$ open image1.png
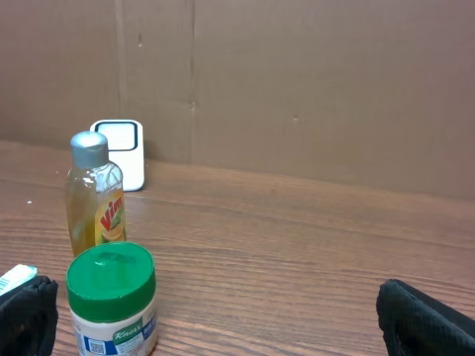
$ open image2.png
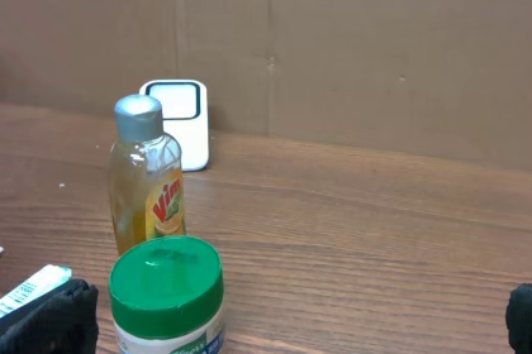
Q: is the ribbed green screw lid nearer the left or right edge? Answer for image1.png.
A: left
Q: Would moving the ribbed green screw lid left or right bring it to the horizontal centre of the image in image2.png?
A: right
